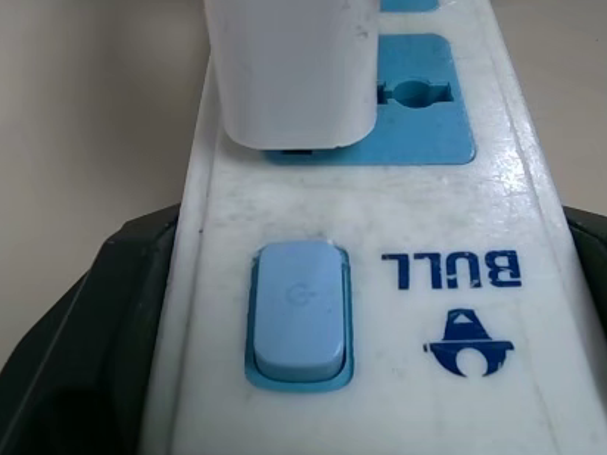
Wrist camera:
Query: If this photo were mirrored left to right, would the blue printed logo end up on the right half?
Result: no
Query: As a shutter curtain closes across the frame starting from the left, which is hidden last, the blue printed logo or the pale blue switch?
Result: the blue printed logo
